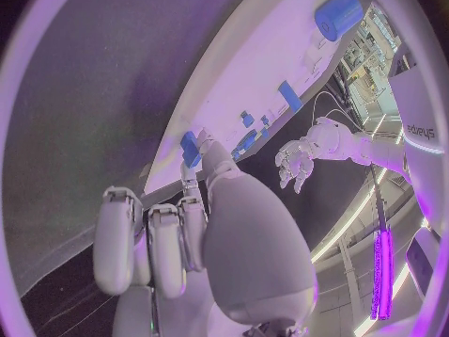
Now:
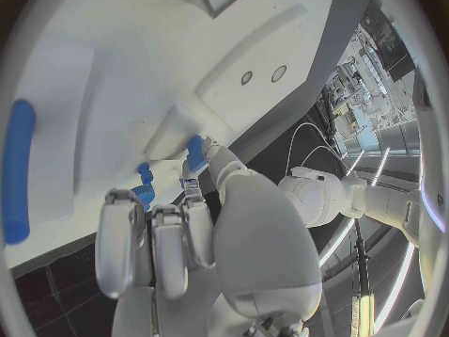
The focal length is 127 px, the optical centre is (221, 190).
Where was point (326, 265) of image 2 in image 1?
[351, 231]
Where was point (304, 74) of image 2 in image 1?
[324, 67]
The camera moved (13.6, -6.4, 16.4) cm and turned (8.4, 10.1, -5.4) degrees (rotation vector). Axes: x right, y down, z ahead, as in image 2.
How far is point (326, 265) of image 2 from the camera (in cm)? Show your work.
Match in image 1: (351, 231)
Lens distortion: too large to triangulate
Depth by eye ≈ 213.6 cm
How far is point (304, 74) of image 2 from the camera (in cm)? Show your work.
Match in image 1: (324, 67)
Lens distortion: too large to triangulate
Depth by eye ≈ 15.0 cm
